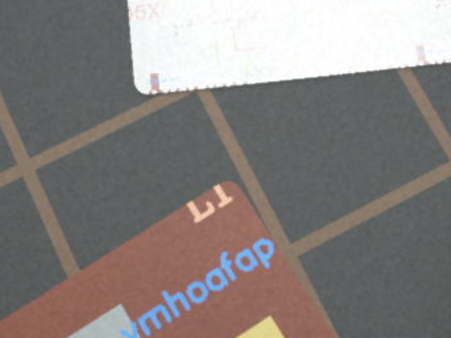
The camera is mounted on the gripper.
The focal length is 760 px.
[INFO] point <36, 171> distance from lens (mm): 170
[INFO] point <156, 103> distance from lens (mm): 172
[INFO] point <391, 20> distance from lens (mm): 174
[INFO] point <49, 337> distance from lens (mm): 163
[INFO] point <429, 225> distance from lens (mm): 167
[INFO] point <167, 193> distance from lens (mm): 169
